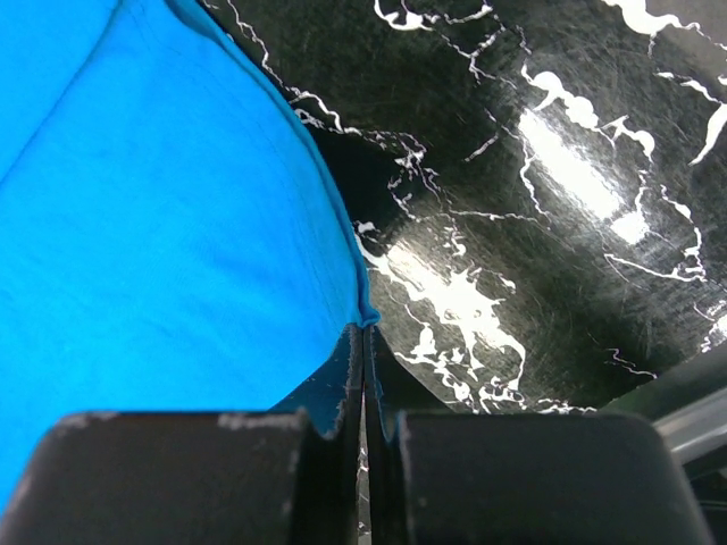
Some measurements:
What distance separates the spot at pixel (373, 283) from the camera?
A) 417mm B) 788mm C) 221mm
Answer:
C) 221mm
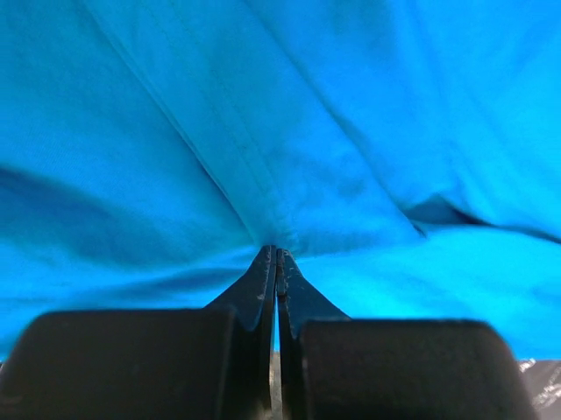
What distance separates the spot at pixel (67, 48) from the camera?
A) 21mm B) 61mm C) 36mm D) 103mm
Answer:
D) 103mm
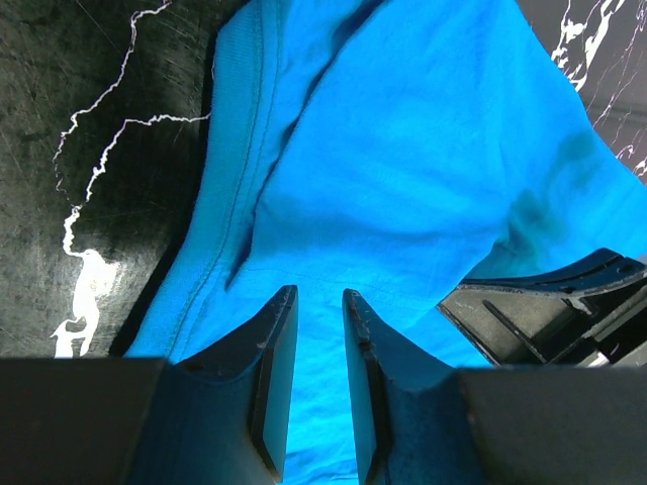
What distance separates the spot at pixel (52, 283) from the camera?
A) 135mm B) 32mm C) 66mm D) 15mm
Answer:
A) 135mm
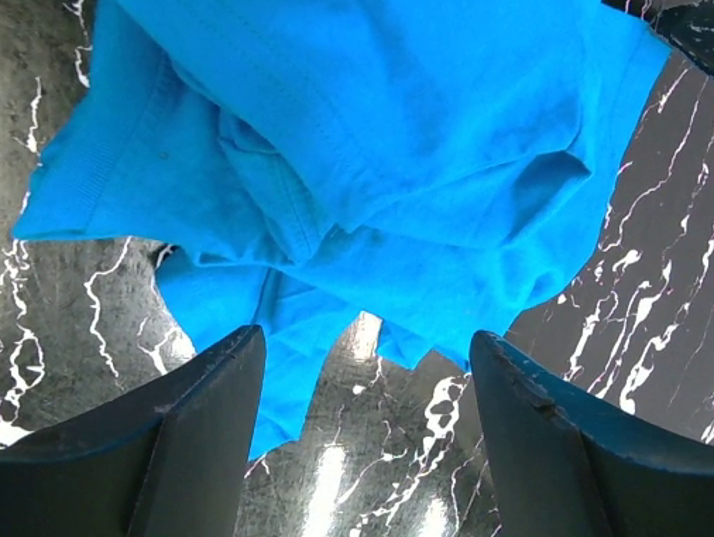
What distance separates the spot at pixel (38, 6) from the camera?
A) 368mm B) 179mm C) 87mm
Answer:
B) 179mm
